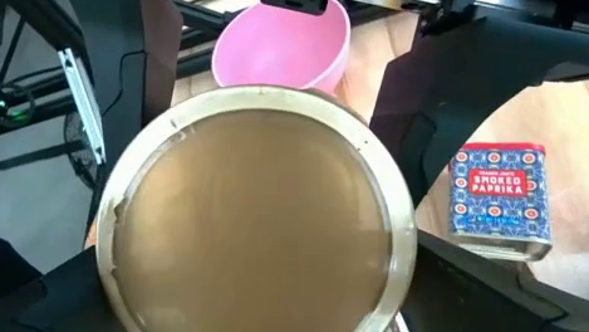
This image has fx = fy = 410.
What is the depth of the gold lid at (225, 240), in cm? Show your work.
True size ≈ 5.8 cm
Endpoints: (97, 240), (416, 240)
Size in pixels = 416 − 97 = 319 px
Distance = focal length × true size / size in pixels = 410 × 5.8 / 319 = 7.5 cm
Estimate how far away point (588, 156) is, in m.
0.331
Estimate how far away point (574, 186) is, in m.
0.325
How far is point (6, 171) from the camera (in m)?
2.040
